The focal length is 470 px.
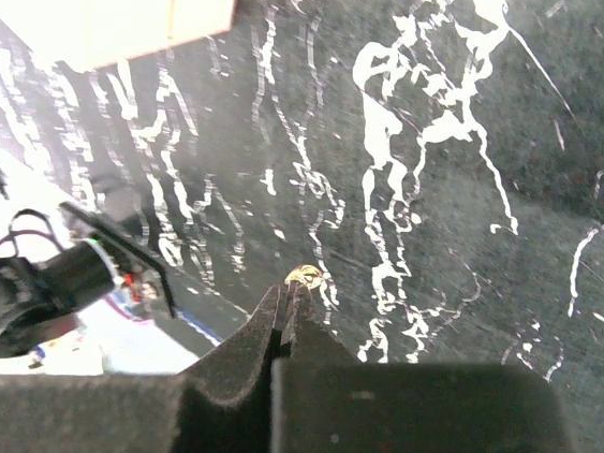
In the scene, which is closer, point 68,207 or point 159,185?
point 159,185

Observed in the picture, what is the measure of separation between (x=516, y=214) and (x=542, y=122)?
0.036 m

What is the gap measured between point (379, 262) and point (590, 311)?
3.76 inches

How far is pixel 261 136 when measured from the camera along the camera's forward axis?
0.249 meters

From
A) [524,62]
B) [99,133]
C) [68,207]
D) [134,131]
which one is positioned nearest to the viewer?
[524,62]

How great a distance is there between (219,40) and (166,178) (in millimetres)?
134

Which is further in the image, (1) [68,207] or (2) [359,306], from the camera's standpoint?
(1) [68,207]

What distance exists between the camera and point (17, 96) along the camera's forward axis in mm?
465

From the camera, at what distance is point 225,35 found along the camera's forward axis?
23.0 cm

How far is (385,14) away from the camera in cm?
17.0

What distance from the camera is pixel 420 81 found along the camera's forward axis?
17.4 centimetres

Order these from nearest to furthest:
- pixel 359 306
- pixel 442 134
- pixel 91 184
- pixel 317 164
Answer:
pixel 442 134 < pixel 317 164 < pixel 359 306 < pixel 91 184

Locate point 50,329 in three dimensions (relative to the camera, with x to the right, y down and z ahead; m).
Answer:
(-0.235, 0.096, 0.435)

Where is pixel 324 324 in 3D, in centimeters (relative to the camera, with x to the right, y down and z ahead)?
(1.4, 6.3, 29.5)

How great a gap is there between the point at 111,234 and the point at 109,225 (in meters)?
0.010

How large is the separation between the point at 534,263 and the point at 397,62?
0.305ft

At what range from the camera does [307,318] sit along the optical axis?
110mm

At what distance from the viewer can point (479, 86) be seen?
159 mm

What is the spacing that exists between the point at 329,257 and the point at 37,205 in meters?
0.520

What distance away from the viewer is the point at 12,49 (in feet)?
1.375

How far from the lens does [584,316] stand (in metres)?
0.173

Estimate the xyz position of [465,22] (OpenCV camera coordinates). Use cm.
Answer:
(5.4, -6.7, 15.3)

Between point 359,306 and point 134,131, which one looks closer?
point 359,306
